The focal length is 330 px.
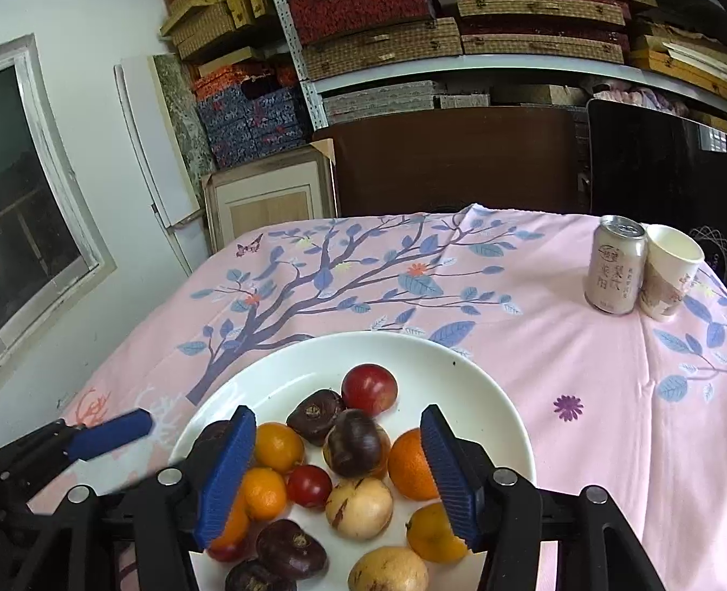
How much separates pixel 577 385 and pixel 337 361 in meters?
0.210

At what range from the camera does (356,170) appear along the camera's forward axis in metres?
1.133

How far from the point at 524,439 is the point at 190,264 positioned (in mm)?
1548

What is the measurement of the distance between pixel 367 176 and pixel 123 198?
976 mm

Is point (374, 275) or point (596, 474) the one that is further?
point (374, 275)

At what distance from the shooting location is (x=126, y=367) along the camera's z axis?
0.363 meters

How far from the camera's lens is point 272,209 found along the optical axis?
1256 mm

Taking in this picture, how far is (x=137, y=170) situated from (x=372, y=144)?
96.1 centimetres

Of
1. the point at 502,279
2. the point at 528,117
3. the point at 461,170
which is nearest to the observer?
the point at 502,279

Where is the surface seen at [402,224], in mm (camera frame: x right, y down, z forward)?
(64, -115, 532)

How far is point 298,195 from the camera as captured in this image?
3.925ft

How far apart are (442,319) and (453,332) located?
2.4 cm

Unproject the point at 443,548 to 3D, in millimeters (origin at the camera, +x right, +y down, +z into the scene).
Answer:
(44, 127, 131)

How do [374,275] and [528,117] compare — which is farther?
[528,117]

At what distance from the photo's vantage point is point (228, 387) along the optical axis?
26.3cm

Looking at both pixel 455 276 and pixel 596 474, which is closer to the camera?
pixel 596 474

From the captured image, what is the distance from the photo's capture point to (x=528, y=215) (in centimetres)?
48.6

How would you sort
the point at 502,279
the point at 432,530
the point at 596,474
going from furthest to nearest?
the point at 502,279
the point at 596,474
the point at 432,530

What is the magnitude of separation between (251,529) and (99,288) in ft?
4.128

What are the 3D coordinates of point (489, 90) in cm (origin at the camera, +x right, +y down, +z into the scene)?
(44.4, -71.6, 93.7)

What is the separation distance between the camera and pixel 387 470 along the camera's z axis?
18.6cm

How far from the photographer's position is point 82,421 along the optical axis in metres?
0.289

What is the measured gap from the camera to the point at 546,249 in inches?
15.71
